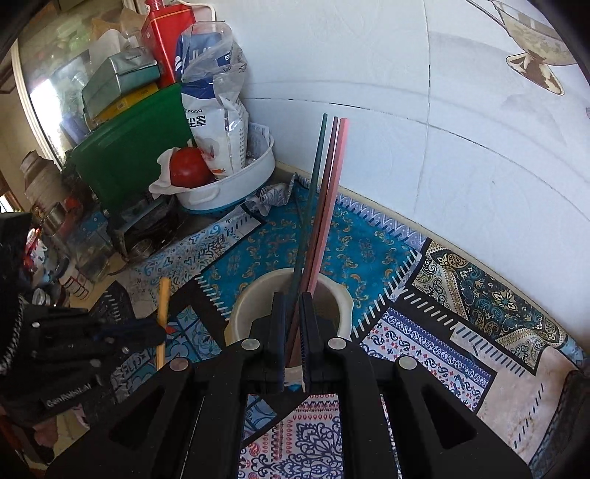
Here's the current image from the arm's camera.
The z-distance from the camera to the plastic bag seen at x=218, y=121 is 25 centimetres.
The z-distance from the camera to pixel x=432, y=123 is 16 centimetres.
The z-distance from the camera to the patchwork cloth seen at x=461, y=313 is 21 centimetres.
The z-distance from the camera to the cup seen at x=254, y=295 is 19 centimetres.
The z-distance from the camera to the dark red chopstick seen at x=326, y=191 is 16 centimetres.
The z-distance from the camera to pixel x=110, y=149 is 31 centimetres.
The red tomato seen at x=189, y=167 is at a depth of 32 centimetres.
Checking the green board seen at x=129, y=147 against the white wall seen at x=442, y=129, the one with less depth is the white wall.
